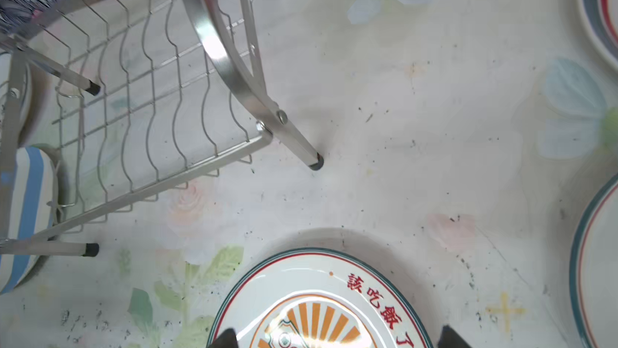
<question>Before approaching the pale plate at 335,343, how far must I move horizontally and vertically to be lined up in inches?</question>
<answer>Translate 0.1 inches to the left and 4.6 inches down.</answer>
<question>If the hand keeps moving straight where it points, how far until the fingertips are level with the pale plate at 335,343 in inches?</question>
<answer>Close to 3.1 inches.</answer>
